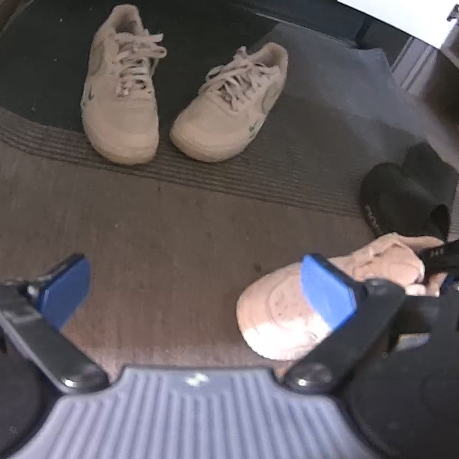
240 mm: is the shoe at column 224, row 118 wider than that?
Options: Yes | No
No
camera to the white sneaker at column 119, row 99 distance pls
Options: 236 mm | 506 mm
506 mm
